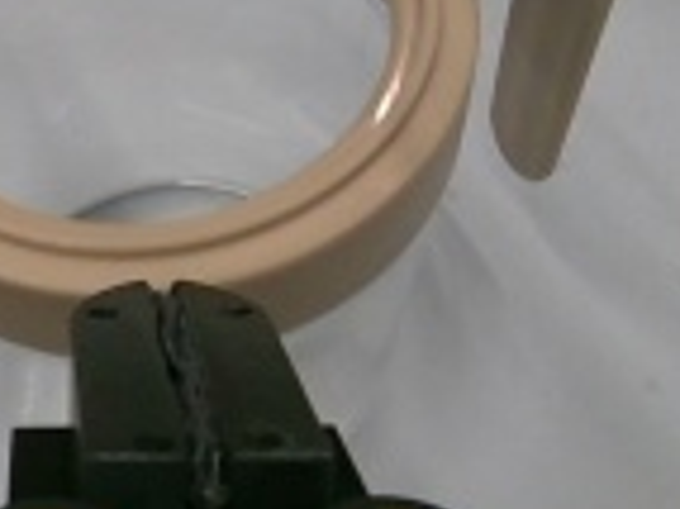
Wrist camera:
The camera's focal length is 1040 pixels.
<question>how far point (639, 306) from point (278, 444)
A) 3.1 in B) 6.0 in</question>
<answer>B</answer>
<question>Point (492, 454) and point (634, 149): distance?
A) 2.0 in B) 6.3 in C) 4.3 in D) 3.0 in</question>
<answer>D</answer>
<question>How far are point (420, 325) and point (649, 216) from each other?
A) 1.1 in B) 2.1 in</question>
<answer>B</answer>
<question>Is the gap between the camera and point (420, 325) smaller than 3 in?
A) No B) Yes</question>
<answer>A</answer>
<question>From the camera, how far is point (492, 454)?
A) 7.8 in B) 26.3 in C) 4.3 in D) 14.4 in</question>
<answer>A</answer>
<question>Tell me the distance from the viewpoint to point (639, 306).
A) 17.5 in B) 8.6 in</question>
<answer>B</answer>
<question>Which is closer to where the photo was taken from, point (553, 40) or point (278, 444)?
A) point (278, 444) B) point (553, 40)</question>
<answer>A</answer>
<question>what depth is point (649, 216) at
A) 9.0 in B) 19.1 in</question>
<answer>A</answer>
